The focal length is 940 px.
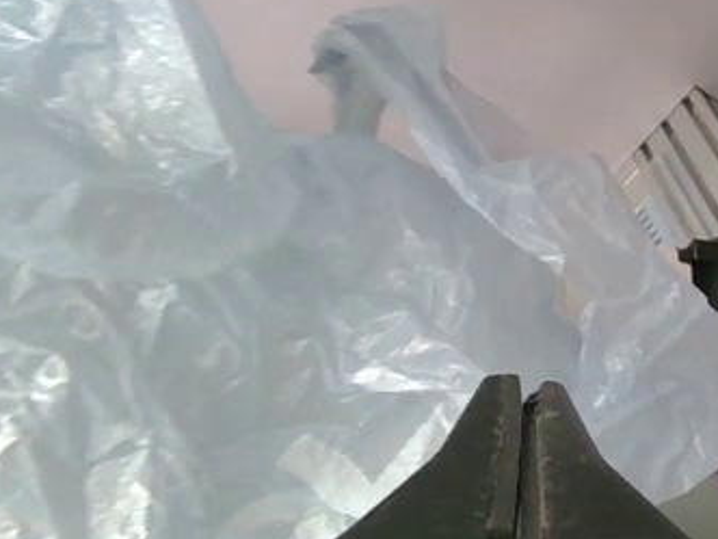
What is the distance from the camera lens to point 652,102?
83.7 centimetres

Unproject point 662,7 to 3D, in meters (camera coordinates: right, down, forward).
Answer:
(0.259, -0.224, 0.766)

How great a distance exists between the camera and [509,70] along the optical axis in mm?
798

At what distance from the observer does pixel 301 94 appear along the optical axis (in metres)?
0.797

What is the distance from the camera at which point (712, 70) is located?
2.665 ft

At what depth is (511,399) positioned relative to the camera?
0.126 meters

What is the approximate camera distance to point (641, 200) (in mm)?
846

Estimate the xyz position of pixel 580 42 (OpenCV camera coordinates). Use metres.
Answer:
(0.192, -0.196, 0.785)

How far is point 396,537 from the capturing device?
0.269ft

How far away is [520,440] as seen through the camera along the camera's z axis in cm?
10.8

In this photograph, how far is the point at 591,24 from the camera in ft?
2.544
